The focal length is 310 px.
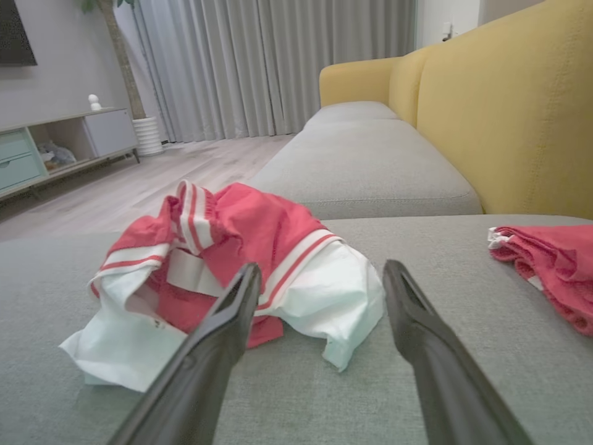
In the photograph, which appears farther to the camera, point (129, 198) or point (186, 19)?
point (186, 19)

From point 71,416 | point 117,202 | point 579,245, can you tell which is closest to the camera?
point 71,416

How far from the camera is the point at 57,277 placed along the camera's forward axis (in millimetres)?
376

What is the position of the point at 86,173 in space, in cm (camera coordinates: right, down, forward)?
(-185.8, -42.6, 284.3)

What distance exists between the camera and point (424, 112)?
51.69 inches

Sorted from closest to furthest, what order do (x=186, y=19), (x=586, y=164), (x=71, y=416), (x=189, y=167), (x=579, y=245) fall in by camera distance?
(x=71, y=416) < (x=579, y=245) < (x=586, y=164) < (x=189, y=167) < (x=186, y=19)

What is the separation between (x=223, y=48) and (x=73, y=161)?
1.98 m

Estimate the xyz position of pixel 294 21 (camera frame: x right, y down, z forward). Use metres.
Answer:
(-0.017, -2.071, 3.290)

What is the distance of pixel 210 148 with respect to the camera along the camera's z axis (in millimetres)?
3372

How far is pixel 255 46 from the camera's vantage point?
344.3 centimetres

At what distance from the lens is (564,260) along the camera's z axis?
0.21 metres

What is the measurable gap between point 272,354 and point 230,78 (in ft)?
12.70

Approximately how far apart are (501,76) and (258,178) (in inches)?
22.59

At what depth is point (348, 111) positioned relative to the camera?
198.1cm

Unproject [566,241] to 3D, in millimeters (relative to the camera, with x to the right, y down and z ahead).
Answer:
(228, 15, 238)

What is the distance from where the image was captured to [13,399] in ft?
0.71

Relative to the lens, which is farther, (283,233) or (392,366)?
(283,233)

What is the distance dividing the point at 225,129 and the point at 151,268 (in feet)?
12.72

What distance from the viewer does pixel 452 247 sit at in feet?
1.09

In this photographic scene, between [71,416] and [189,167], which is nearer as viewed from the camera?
[71,416]

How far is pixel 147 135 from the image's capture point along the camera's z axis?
10.567 ft

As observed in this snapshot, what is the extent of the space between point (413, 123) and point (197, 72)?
2947mm

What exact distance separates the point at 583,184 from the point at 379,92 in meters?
2.41
